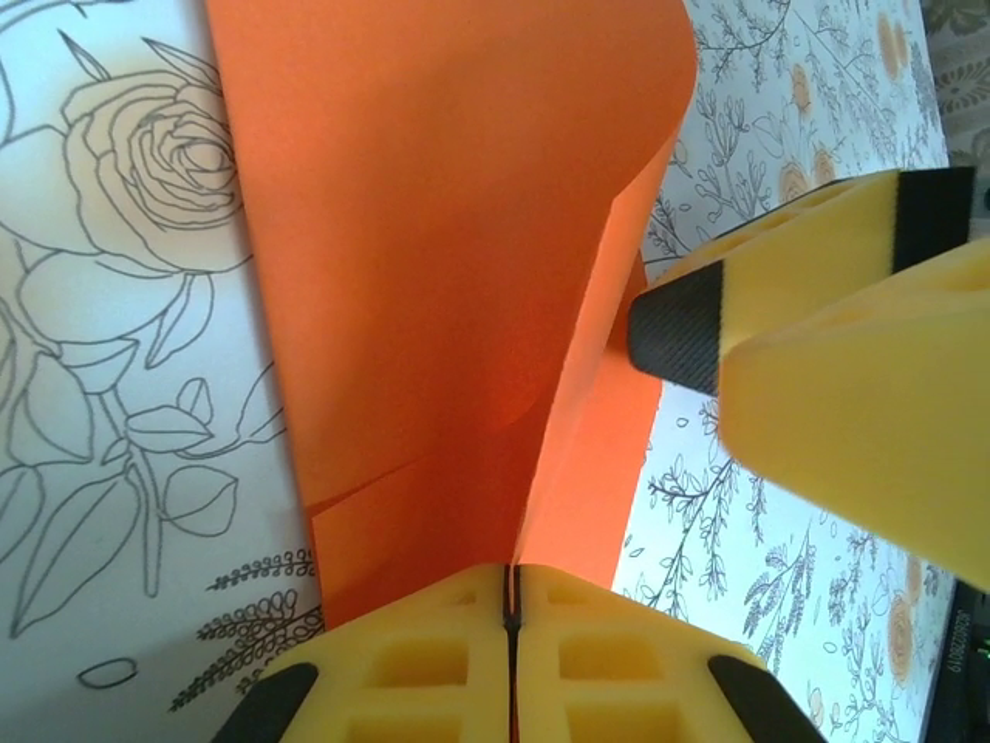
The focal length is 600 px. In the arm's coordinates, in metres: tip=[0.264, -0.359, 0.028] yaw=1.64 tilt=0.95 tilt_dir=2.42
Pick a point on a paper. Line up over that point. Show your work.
Paper: pixel (450, 232)
Going straight down, the gripper lands at: (459, 583)
Error right in the image ≈ -0.008 m
Error up in the image ≈ 0.058 m
Image right, in the arm's axes = (cos(yaw), sin(yaw)) = (cos(1.64), sin(1.64)) = (-0.069, 0.998)
Image up, in the arm's axes = (-sin(yaw), cos(yaw)) = (-0.998, -0.069)
Move = error right × image right + error up × image up = -0.008 × (-0.069, 0.998) + 0.058 × (-0.998, -0.069) = (-0.057, -0.012) m
Goal = tip + move = (0.264, -0.359) + (-0.057, -0.012) = (0.207, -0.371) m
Length of the move = √((-0.057)² + (-0.012)²) = 0.058 m
Already lined up (within 0.02 m)? 0.058 ≥ 0.02, so no
